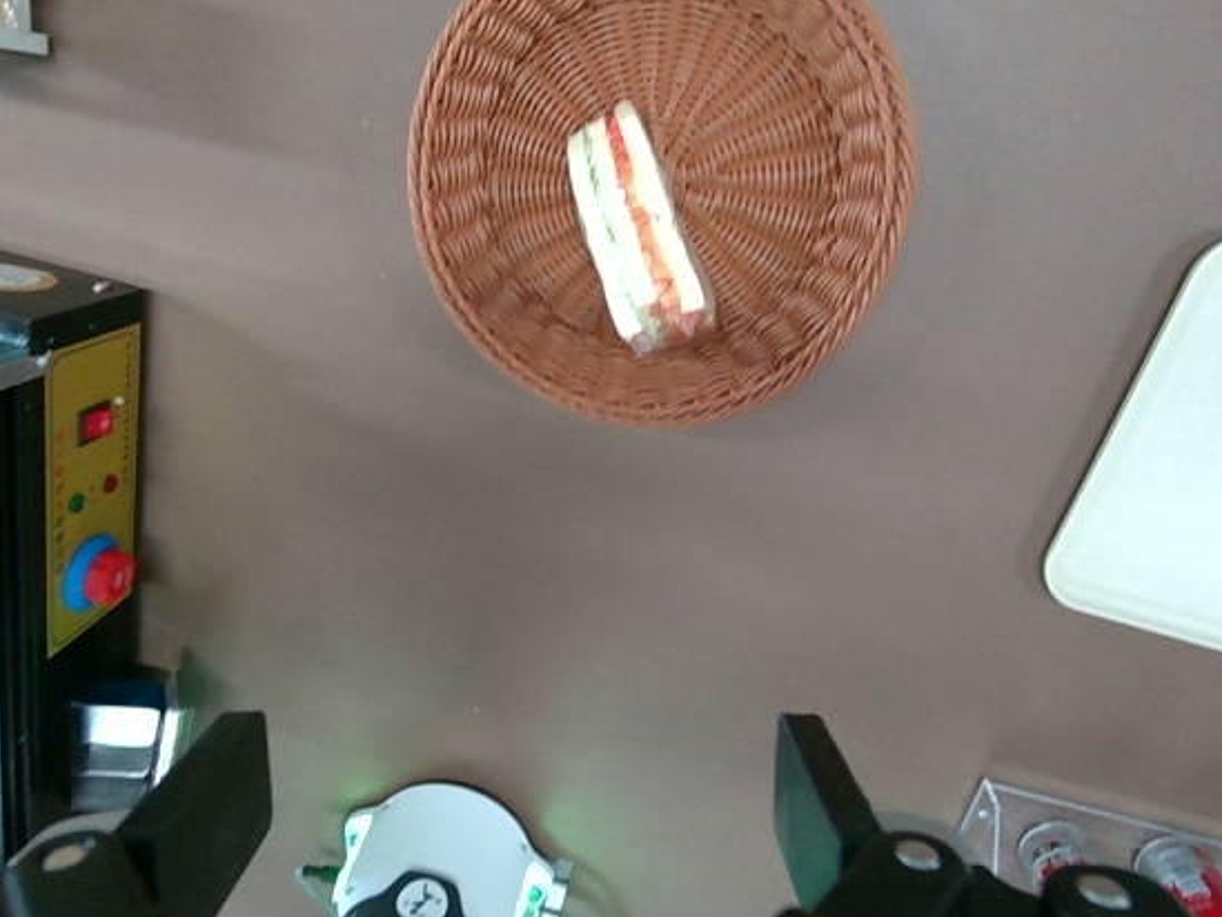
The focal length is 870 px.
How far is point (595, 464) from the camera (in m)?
0.63
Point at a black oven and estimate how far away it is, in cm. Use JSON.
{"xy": [90, 495], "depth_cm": 61.0}
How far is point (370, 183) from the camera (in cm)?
57.9
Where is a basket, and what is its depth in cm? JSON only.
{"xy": [887, 127], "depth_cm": 47.3}
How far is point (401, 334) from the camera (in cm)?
61.2
